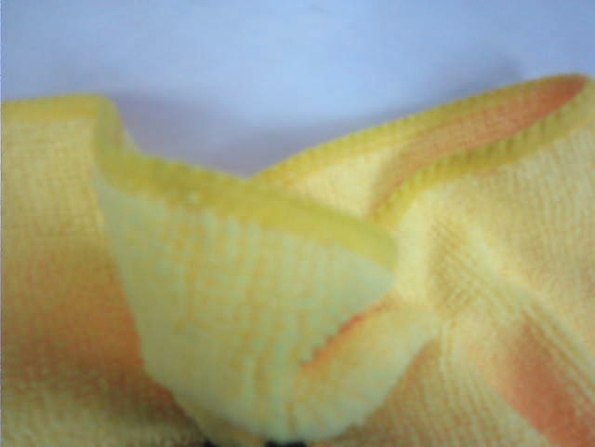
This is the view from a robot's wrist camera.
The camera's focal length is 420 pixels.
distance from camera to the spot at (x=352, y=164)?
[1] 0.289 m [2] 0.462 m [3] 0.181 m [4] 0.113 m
4
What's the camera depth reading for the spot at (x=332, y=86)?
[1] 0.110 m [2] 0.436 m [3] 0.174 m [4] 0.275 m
1
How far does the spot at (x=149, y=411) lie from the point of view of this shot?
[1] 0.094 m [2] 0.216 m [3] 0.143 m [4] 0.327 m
1
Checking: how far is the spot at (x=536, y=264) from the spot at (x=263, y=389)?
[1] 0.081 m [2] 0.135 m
1
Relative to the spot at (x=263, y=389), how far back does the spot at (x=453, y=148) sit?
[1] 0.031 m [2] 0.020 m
1
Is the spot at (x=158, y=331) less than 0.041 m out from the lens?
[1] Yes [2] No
2
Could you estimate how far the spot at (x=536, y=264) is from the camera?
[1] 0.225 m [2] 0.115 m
2
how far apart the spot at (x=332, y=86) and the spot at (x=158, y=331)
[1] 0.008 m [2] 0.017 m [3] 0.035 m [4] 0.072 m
4
